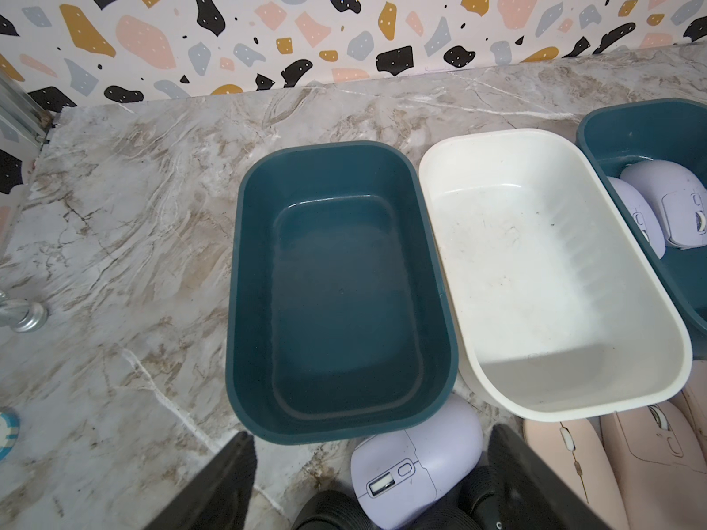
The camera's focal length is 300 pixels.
In this picture, how far from the camera is the loose lavender mouse at 410,462 in cm? Digits only. -> 20.2
In this picture, how far from the camera is the white bin at 536,274 in cm? Digits only. -> 29.3
In this picture, how far from the camera is the marble tabletop at 131,219 in cm? Digits only. -> 35.0
